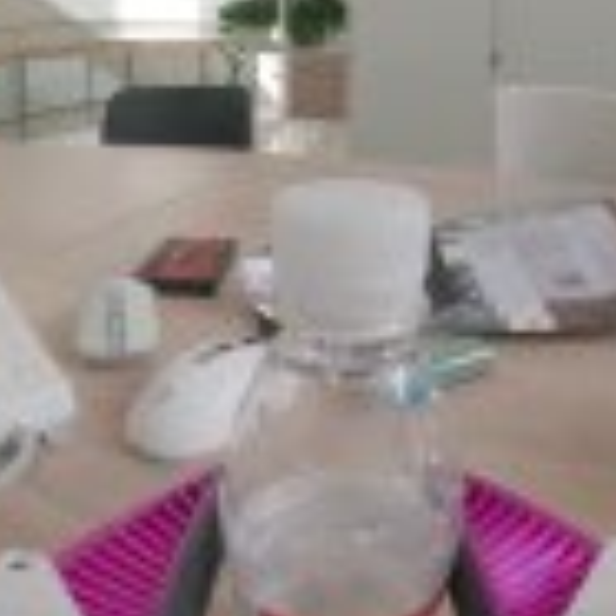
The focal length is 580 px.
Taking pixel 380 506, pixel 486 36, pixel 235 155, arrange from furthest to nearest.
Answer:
pixel 486 36
pixel 235 155
pixel 380 506

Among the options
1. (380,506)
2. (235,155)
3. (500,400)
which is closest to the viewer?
(380,506)

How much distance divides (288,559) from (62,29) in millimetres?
4016

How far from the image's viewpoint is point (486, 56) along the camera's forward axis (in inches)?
100.96

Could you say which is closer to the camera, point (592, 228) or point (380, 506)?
point (380, 506)

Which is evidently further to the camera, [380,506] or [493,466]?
[493,466]

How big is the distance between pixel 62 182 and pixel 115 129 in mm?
707

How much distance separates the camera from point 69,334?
0.43 m

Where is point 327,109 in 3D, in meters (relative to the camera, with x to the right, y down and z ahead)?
(0.105, -1.084, 3.043)

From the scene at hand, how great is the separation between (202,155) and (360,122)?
2.02 meters

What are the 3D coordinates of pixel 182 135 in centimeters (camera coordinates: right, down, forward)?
(-34.8, -46.4, 150.8)

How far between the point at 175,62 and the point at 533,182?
4.61m

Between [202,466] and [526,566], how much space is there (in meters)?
0.22

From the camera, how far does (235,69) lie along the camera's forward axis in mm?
3180

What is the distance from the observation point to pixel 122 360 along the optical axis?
38.1cm

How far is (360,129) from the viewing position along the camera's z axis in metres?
2.93

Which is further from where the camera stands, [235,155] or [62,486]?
[235,155]

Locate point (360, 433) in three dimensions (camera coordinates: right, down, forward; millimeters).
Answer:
(9, 22, 100)

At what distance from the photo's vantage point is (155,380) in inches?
12.53

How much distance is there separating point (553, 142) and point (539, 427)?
0.81 metres

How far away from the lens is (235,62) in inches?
123.54

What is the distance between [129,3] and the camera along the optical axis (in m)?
3.64

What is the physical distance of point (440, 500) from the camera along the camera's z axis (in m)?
0.10
